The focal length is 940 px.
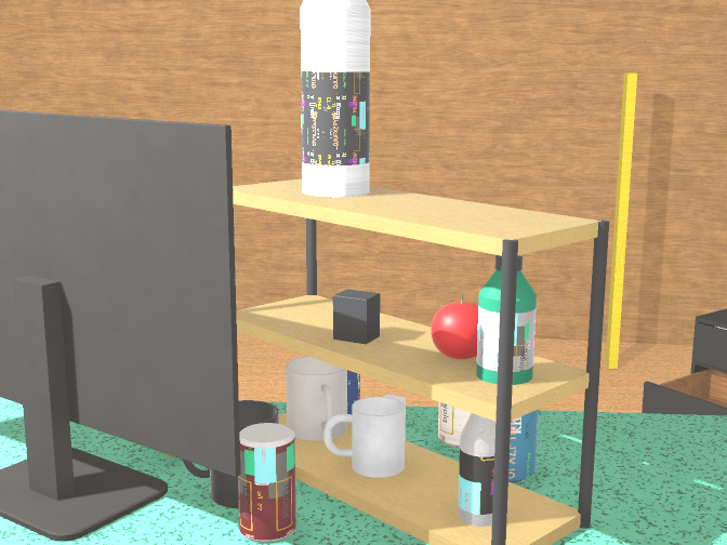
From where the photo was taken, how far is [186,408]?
1030mm

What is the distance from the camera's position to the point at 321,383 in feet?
4.263

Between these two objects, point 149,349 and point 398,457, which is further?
point 398,457

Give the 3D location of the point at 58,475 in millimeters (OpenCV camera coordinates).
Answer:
(-369, 246, 1155)

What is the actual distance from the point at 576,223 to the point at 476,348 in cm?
18.8

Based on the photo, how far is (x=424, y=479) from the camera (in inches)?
47.12

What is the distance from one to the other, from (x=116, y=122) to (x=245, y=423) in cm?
42.7

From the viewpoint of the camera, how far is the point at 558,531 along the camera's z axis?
1.076m

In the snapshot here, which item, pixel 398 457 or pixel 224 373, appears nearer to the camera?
pixel 224 373

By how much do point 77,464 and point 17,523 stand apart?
150 mm

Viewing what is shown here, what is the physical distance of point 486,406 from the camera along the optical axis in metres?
0.977

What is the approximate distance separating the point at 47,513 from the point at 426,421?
1.852ft

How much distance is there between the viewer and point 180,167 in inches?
38.12

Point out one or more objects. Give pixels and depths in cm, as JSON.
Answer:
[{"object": "can", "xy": [267, 482], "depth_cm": 105.7}, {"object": "mug", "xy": [315, 398], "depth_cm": 130.3}, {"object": "bottle", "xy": [491, 328], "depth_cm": 102.0}]

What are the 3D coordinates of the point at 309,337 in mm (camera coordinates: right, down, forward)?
(-68, 83, 1198)

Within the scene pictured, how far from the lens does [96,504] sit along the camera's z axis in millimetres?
1149

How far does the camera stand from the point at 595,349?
3.467ft
